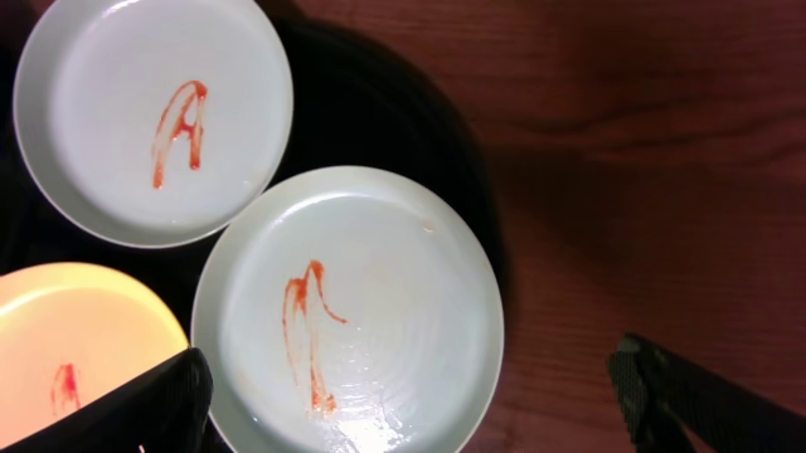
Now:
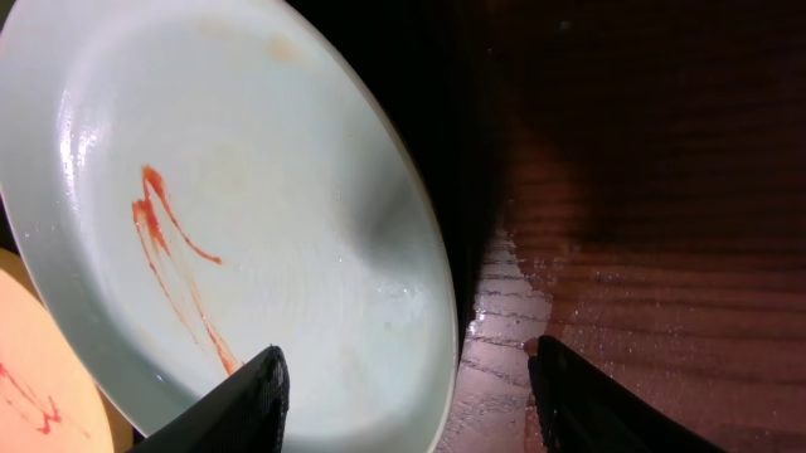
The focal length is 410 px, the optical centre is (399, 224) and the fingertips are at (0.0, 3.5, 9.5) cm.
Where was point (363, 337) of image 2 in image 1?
[428, 375]
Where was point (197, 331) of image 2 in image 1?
[300, 371]
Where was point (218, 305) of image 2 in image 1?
[328, 351]
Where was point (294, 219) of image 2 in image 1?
[409, 311]
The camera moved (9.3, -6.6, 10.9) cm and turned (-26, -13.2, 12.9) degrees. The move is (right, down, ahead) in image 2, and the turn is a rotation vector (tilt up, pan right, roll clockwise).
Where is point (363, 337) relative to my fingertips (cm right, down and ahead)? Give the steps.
Match in image 1: (428, 375)
Lens distortion: small
With the camera's turn undone = (428, 375) rotated by (26, 13.2, -12.9) degrees = (535, 165)
Disparity in x = 535 - 363 = 172 px
Pixels from centre = 535 - 399 = 136 px
Depth = (focal length × move right - pixels from centre × move ahead) / disparity = (410 × 9.3 - 136 × 10.9) / 172 = (3813 - 1482.4) / 172 = 2330.6 / 172 = 13.5 cm
Right of the camera = (x - centre x) × depth / focal length = (363 - 399) × 13.5 / 410 = -1.2 cm
Down from the camera = (y - centre y) × depth / focal length = (337 - 224) × 13.5 / 410 = 3.7 cm
Offset = (right, down, depth) - fingertips = (-1.2, 3.7, 13.5) - (0.0, 3.5, 9.5) = (-1.2, 0.2, 4.0) cm
Between the fingers? no
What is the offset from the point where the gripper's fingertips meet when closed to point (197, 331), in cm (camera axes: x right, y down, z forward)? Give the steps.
Match in image 1: (300, 371)
Lens distortion: small
With the camera's turn undone = (300, 371) rotated by (26, 13.2, -12.9) degrees = (412, 185)
Disparity in x = 412 - 197 = 215 px
Pixels from centre = 412 - 399 = 13 px
Depth = (focal length × move right - pixels from centre × move ahead) / disparity = (410 × 9.3 - 13 × 10.9) / 215 = (3813 - 141.7) / 215 = 3671.3 / 215 = 17.1 cm
Right of the camera = (x - centre x) × depth / focal length = (197 - 399) × 17.1 / 410 = -8.4 cm
Down from the camera = (y - centre y) × depth / focal length = (331 - 224) × 17.1 / 410 = 4.5 cm
Offset = (right, down, depth) - fingertips = (-8.4, 4.5, 17.1) - (0.0, 3.5, 9.5) = (-8.4, 1.0, 7.6) cm
Between the fingers? no
